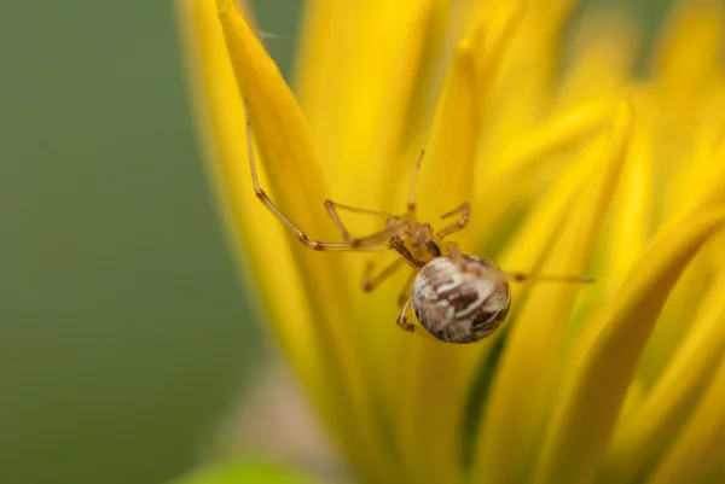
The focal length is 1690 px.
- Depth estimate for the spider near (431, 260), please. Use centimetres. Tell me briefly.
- The spider near (431, 260) has a depth from the camera of 6.4 cm.
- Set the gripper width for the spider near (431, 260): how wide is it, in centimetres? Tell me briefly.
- Edge to edge, the spider near (431, 260) spans 0.5 cm.
